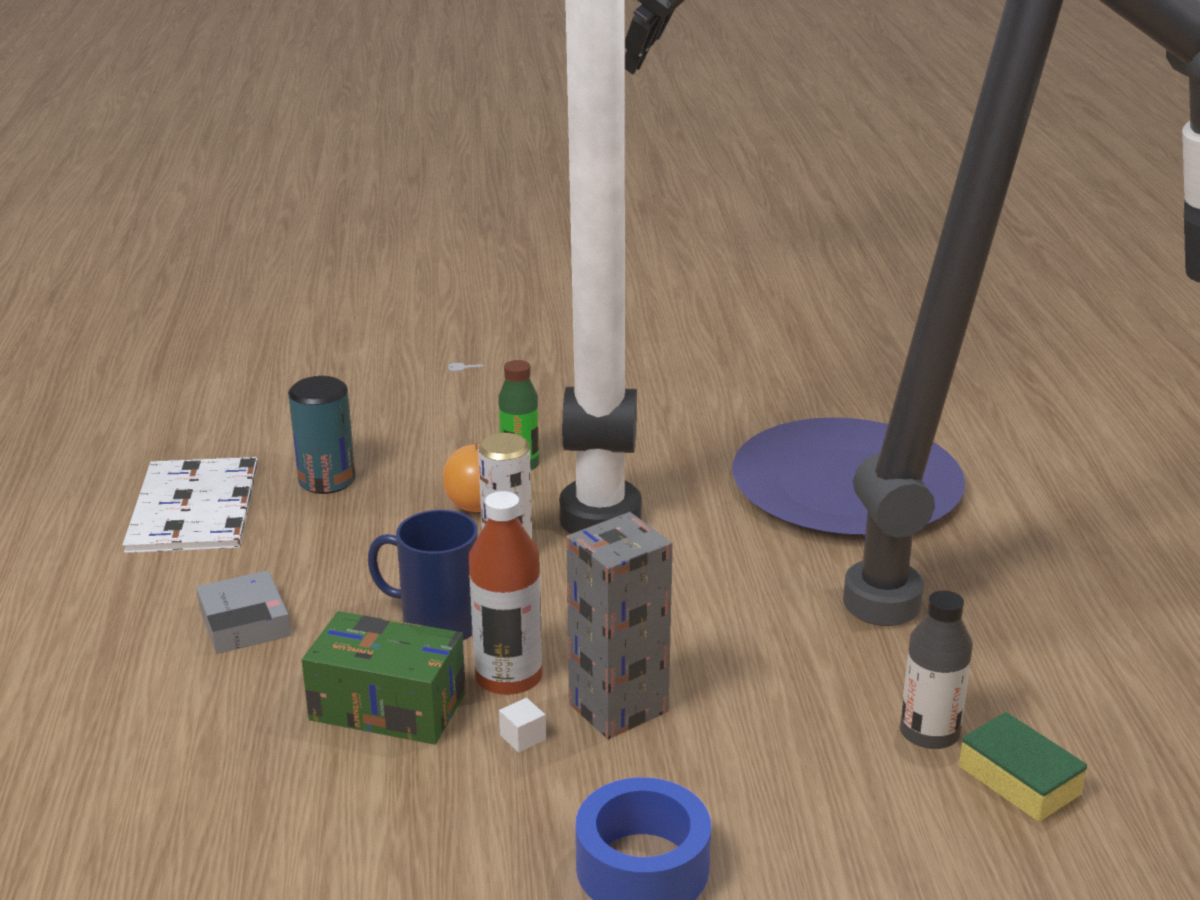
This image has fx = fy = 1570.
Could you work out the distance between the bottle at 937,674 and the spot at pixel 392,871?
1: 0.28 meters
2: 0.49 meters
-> 2: 0.49 meters
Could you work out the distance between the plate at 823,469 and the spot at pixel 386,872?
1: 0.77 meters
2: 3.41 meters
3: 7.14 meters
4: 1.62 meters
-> 1: 0.77 meters
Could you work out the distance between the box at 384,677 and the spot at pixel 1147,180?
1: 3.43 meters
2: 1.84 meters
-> 2: 1.84 meters
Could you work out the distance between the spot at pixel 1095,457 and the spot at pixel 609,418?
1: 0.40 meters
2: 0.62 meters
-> 2: 0.62 meters
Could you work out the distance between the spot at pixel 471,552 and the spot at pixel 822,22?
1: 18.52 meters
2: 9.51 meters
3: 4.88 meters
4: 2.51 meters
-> 4: 2.51 meters
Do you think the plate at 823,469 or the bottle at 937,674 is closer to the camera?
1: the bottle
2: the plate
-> 1: the bottle
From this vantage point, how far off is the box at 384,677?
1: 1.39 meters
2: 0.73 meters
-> 1: 1.39 meters
